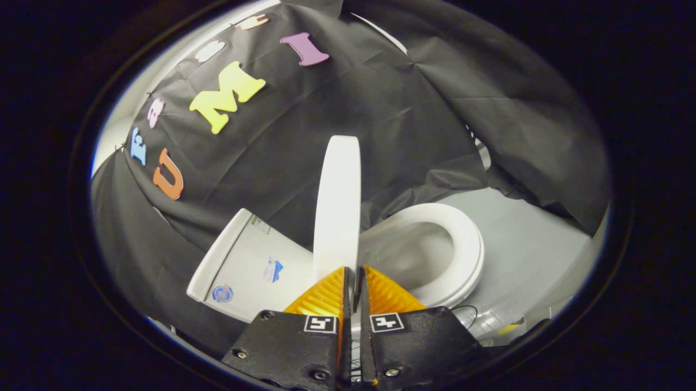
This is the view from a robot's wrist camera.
Prompt: Need the closer of the white tank at (x=244, y=265) and the surface at (x=387, y=212) to the camera.
Response: The white tank at (x=244, y=265) is closer to the camera.

Prompt: Is it the surface at (x=265, y=209) or the surface at (x=326, y=109) that's closer to the camera?
Response: The surface at (x=326, y=109) sits closer.

Prompt: The surface at (x=304, y=101) further away than the surface at (x=477, y=155)?
Response: no

Prompt: So how far away from us is the surface at (x=307, y=104) in this picture, in m?
Response: Looks like 0.735 m.

Prompt: Give me the depth of the surface at (x=213, y=202). I need it in m.
Response: About 0.809 m.

